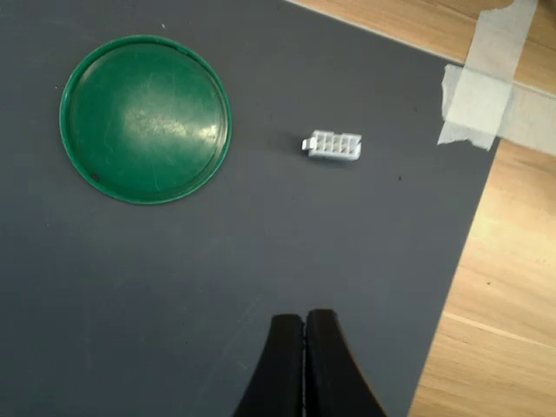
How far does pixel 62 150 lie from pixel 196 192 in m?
0.07

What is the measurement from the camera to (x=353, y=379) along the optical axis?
0.09m

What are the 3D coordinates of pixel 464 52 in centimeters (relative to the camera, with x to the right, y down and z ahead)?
(10.5, -8.9, 30.2)

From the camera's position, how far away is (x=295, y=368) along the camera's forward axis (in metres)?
0.09

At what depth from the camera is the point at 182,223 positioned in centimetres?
28.5

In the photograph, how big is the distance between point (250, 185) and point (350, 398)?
0.21 meters

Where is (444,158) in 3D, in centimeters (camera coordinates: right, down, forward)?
(9.3, -2.9, 30.0)

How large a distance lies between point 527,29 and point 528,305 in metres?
0.16

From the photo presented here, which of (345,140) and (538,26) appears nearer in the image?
(345,140)

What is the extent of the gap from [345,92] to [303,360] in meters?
0.22

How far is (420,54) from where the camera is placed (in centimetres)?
29.8

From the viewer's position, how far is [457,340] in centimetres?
30.2

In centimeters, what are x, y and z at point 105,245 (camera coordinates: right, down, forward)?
(-9.2, 1.9, 28.2)

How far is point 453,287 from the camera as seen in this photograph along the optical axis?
0.30 meters

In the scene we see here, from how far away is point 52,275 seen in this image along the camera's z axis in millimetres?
279

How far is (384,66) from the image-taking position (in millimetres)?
296

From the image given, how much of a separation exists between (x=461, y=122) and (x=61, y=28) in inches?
8.80

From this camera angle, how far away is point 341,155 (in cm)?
27.4

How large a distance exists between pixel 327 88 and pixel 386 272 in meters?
0.11
